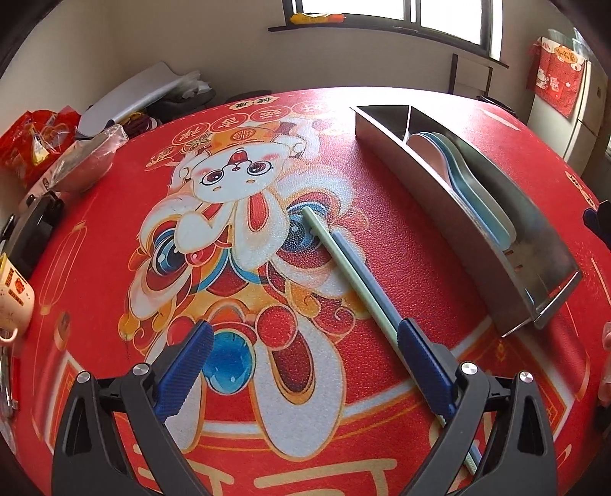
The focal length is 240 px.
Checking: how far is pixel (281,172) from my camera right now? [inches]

8.9 inches

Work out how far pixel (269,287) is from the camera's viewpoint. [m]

0.150 meters

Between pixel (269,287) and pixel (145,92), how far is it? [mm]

1037 millimeters

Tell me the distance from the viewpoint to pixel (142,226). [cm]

20.4 centimeters

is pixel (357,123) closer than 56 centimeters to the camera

yes

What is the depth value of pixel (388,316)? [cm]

12.6 centimeters

